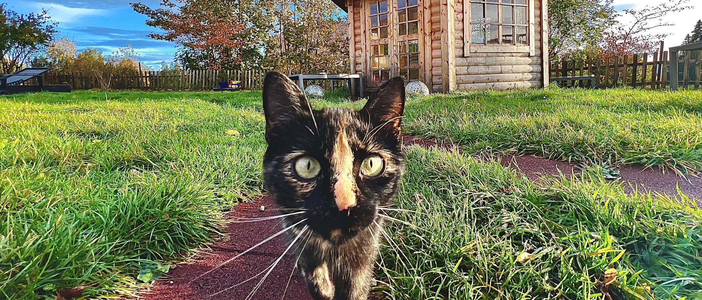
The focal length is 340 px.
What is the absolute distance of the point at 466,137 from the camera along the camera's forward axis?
336 centimetres

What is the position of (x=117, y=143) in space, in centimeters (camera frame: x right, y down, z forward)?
(-188, -5, 276)

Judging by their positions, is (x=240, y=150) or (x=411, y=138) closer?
(x=240, y=150)

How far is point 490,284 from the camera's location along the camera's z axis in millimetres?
1179

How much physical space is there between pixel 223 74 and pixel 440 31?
10.8 meters

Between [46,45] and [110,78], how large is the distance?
3.26m

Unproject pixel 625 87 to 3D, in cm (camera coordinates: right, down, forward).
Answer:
(735, -168, 919)

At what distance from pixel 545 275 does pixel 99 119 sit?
4.54m

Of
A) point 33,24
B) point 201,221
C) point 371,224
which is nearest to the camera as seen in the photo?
point 371,224

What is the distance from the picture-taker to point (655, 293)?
1.15m

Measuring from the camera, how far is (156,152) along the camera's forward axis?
2654 mm

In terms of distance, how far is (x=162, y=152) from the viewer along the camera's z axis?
8.50 ft

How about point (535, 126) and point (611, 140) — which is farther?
point (535, 126)

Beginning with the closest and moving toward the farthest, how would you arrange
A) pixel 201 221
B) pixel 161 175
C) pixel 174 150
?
1. pixel 201 221
2. pixel 161 175
3. pixel 174 150

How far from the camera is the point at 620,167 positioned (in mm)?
2422

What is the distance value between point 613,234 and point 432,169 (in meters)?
0.96

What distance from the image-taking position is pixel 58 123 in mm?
3553

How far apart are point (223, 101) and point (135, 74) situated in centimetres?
1322

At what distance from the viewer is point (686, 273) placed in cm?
119

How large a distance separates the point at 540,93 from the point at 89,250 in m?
7.45

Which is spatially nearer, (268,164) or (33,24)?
(268,164)

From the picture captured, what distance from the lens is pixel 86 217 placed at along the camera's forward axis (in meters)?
1.45

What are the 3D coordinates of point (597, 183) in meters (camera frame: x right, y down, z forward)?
(1.40, 0.19, 1.95)
